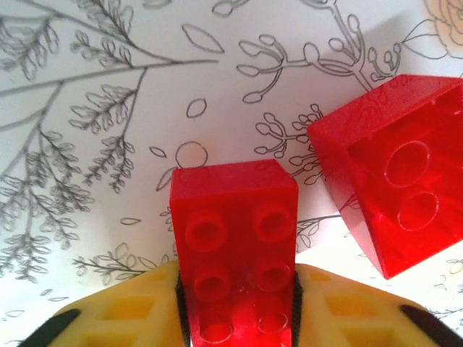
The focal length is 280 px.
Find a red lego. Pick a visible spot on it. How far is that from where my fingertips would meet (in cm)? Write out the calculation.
Where the fingertips would meet: at (239, 277), depth ≈ 9.4 cm
Red lego: at (234, 210), depth ≈ 6.9 cm
Ahead = object depth - fingertip depth = 6.9 - 9.4 = -2.5 cm
Right of the fingertips ≈ -0.2 cm
Down from the fingertips ≈ -2.6 cm
Distance = √(ahead² + right² + down²) = √((-2.5)² + (-0.2)² + (-2.6)²) = 3.6 cm
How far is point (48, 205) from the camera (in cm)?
7.9
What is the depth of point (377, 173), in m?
0.070
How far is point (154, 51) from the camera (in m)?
0.070
